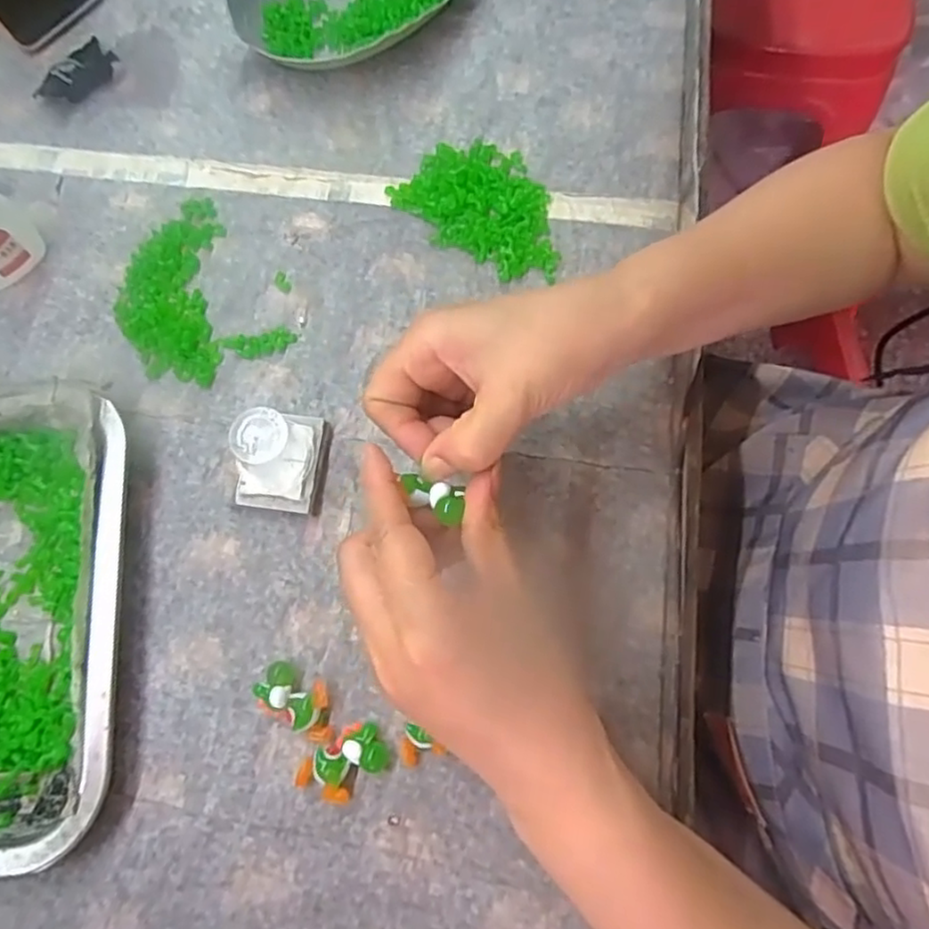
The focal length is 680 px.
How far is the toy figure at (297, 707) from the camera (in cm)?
30.4
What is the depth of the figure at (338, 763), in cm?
29.3
